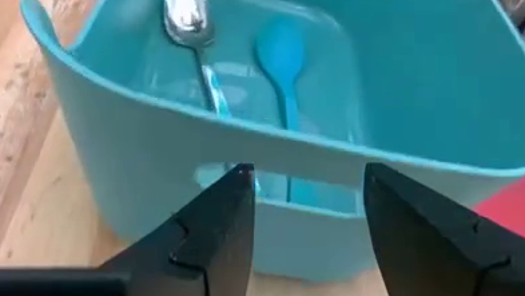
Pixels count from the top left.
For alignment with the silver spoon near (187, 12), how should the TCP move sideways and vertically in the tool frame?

Left 70 mm / up 7 mm

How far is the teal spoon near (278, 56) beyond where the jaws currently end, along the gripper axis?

Around 220 mm

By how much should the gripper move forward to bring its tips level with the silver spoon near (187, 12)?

Around 225 mm

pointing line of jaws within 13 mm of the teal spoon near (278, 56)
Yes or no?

No

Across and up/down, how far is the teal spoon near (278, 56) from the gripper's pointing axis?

Left 3 mm / down 25 mm

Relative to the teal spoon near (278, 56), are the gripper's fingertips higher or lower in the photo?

Lower

